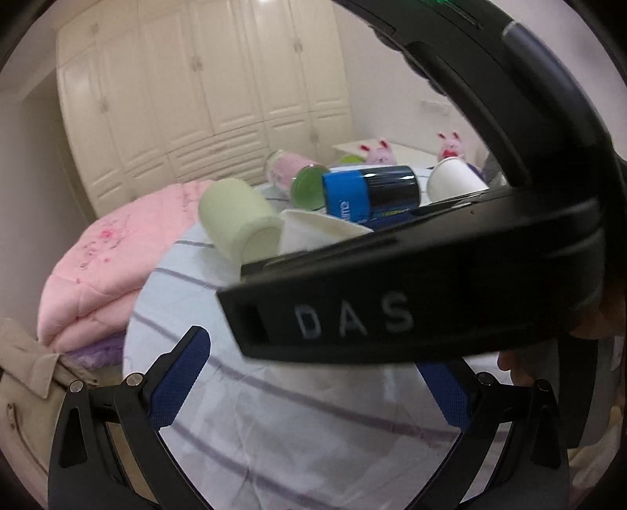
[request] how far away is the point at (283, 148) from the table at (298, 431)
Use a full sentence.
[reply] A straight line from the table at (298, 431) to the point at (283, 148) would be 199.3 cm long.
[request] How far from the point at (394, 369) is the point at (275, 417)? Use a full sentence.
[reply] Taking depth into account, the point at (275, 417) and the point at (394, 369) are 8.0 cm apart.
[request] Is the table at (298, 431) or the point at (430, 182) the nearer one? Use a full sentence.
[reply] Of the point at (430, 182) and the table at (298, 431), the one nearer the lens is the table at (298, 431).
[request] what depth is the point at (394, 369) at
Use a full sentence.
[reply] The point at (394, 369) is at a depth of 13.7 cm.
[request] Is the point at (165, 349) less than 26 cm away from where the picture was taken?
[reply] yes
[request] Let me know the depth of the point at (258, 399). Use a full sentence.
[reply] The point at (258, 399) is at a depth of 13.3 cm.
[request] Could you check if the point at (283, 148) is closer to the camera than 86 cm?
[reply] no
